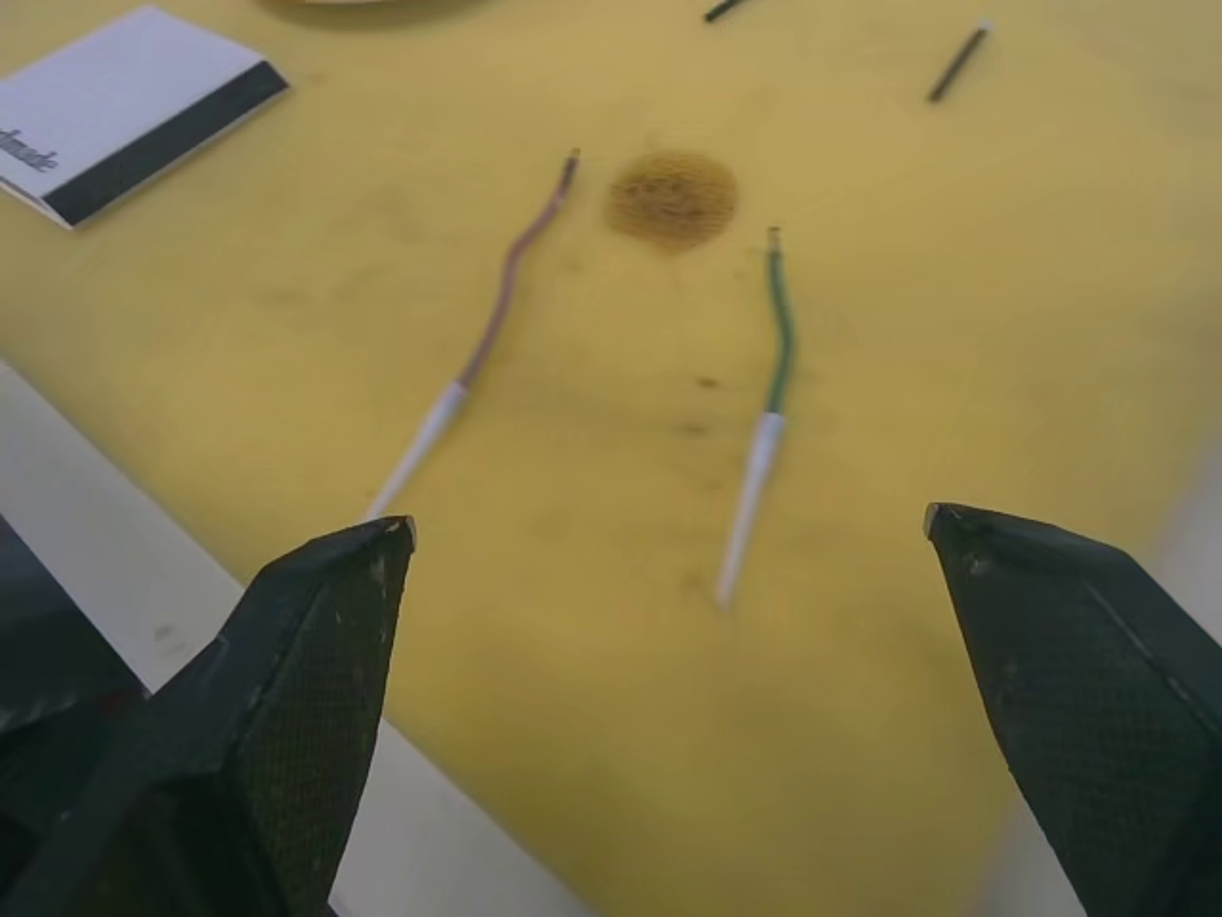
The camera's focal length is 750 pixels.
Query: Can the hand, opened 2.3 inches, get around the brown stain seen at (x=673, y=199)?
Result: Yes
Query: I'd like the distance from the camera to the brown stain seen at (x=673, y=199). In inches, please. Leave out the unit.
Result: 8.6
